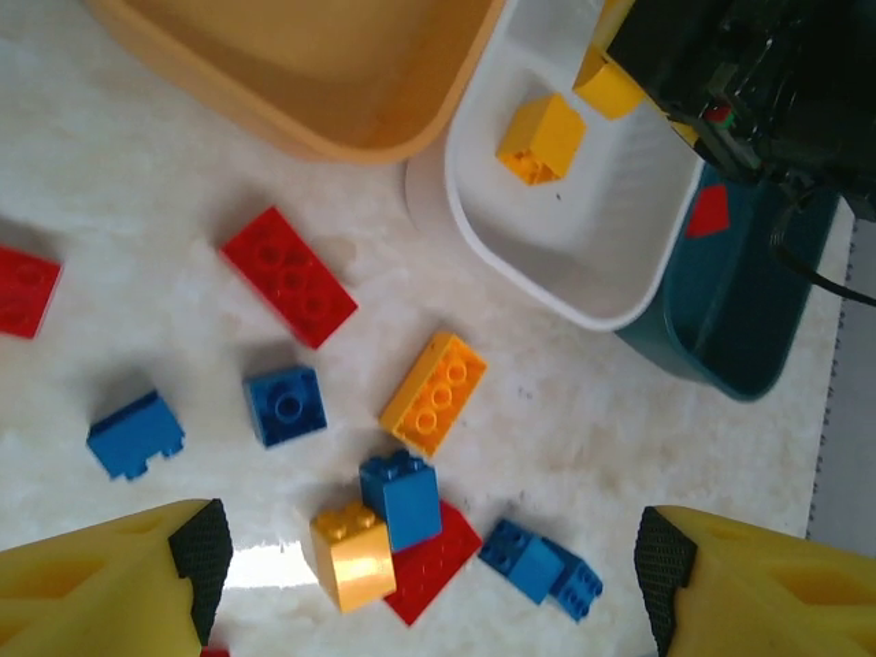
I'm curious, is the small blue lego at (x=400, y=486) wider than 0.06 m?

no

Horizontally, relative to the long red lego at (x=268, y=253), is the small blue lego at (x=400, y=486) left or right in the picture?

right

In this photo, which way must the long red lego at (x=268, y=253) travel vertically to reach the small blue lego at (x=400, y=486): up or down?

down

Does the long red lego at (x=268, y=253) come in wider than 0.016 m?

yes

